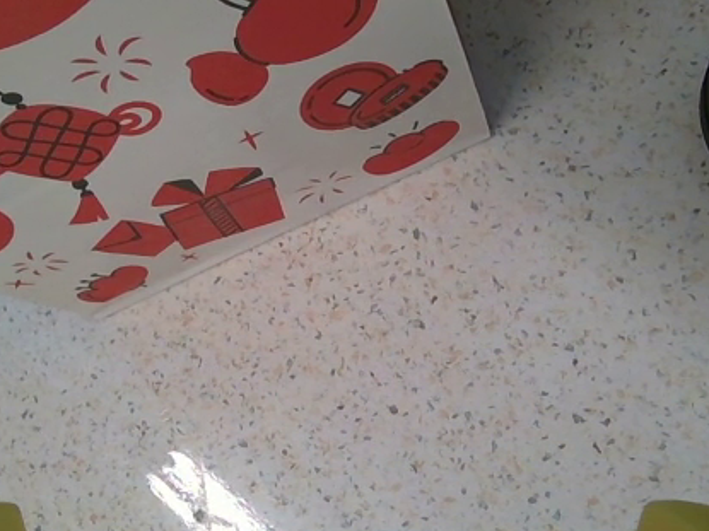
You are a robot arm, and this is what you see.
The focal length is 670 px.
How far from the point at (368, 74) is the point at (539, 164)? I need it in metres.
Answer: 0.097 metres
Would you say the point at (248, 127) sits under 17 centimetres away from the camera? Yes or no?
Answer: no
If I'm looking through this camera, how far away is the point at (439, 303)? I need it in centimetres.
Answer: 27.8 centimetres
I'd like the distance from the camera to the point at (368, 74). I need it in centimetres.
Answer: 21.4 centimetres
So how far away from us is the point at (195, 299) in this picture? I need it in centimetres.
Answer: 31.6 centimetres
